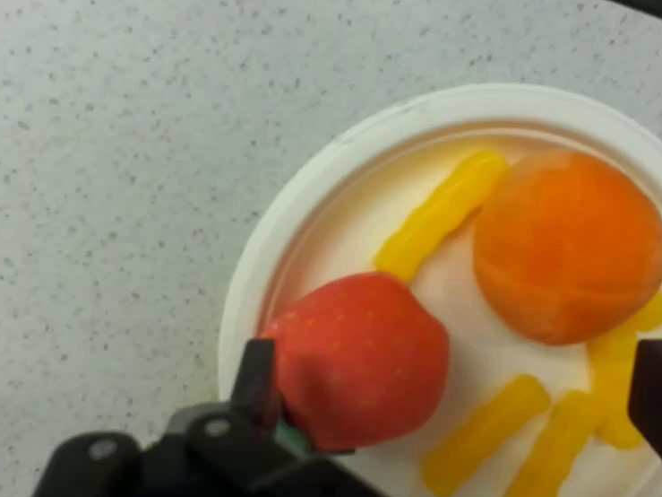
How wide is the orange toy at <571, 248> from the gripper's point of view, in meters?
0.052 m.
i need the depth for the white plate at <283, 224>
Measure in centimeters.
20.2 cm.
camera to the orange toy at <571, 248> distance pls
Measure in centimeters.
17.8 cm.
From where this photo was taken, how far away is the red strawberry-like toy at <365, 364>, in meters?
0.178 m.
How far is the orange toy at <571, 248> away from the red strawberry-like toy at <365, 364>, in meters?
0.064 m.
